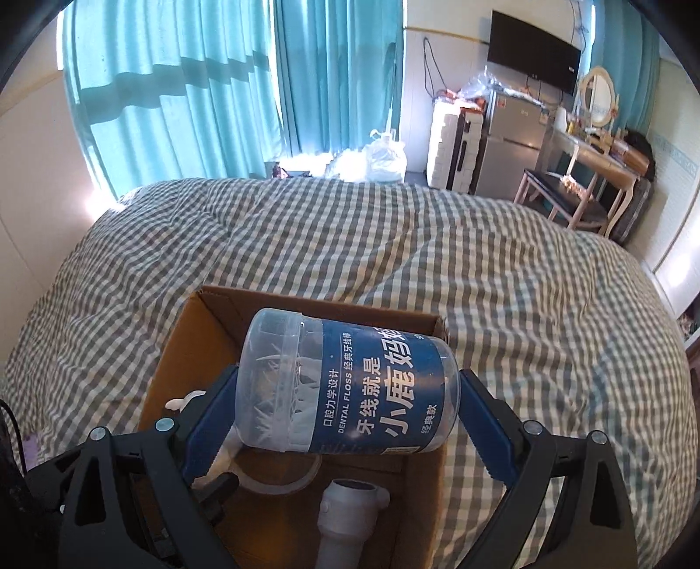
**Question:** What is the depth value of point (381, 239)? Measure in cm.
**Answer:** Roughly 36.0 centimetres.

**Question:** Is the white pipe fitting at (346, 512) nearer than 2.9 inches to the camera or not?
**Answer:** No.

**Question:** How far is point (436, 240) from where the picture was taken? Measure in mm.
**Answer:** Depth: 344 millimetres.

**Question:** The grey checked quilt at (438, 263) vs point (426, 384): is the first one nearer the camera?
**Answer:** No.

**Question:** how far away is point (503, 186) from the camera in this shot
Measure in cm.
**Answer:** Roughly 151.1 centimetres from the viewpoint.

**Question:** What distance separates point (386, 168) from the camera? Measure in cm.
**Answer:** Looks like 135.6 centimetres.

